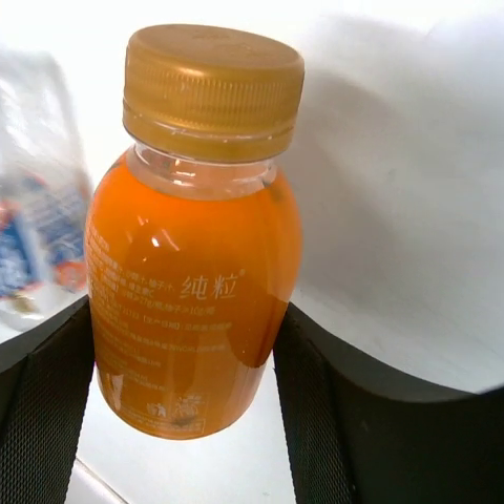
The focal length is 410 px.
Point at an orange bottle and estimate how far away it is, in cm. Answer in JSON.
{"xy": [193, 244], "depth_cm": 9.0}
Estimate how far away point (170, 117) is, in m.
0.081
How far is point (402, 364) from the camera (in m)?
0.206
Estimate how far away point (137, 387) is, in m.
0.118
